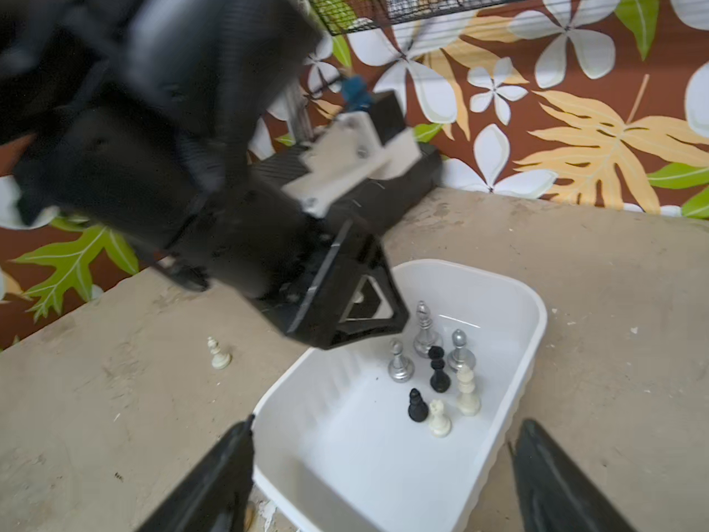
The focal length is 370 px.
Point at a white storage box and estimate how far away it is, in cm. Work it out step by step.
Position in the image: (371, 485)
Endpoints: (294, 363), (497, 451)
Apparent size = √((497 − 294)² + (451 − 363)²) = 221 px
True size ≈ 16.7 cm
Distance from the camera = focal length × true size / apparent size = 370 × 16.7 / 221 = 28.0 cm
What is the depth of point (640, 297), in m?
0.39
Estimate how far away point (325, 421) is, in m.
0.33
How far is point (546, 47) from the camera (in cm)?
53.6
